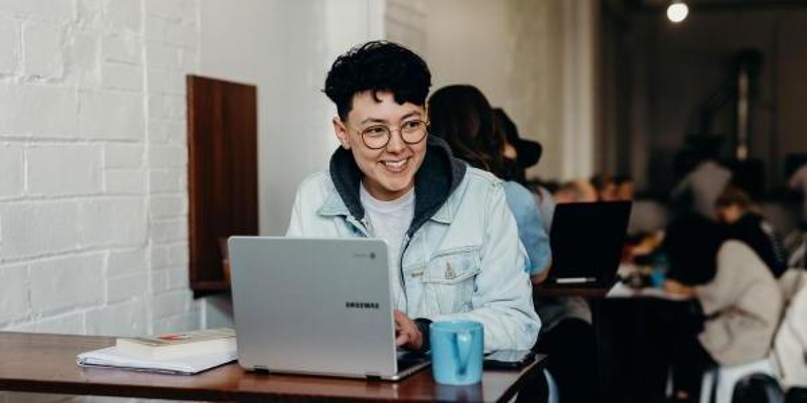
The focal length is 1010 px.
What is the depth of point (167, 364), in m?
1.774
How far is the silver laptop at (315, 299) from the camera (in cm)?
164.7
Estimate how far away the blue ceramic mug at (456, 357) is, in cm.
159.6
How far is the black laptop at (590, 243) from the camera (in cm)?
340.0
